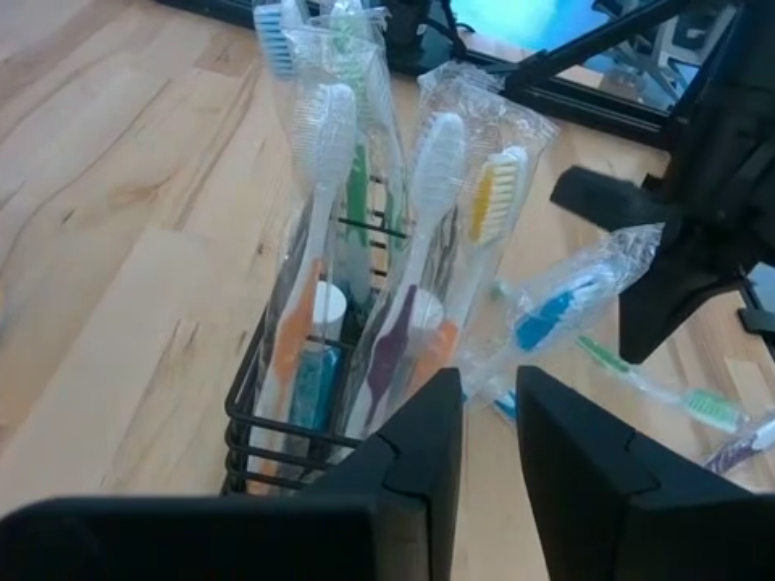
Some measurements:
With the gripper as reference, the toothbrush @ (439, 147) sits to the left.
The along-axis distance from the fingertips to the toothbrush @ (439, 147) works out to 0.059 m.
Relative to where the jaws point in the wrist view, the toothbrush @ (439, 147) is 0.044 m up.
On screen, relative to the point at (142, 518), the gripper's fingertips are higher.
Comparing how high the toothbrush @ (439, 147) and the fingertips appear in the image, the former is higher.
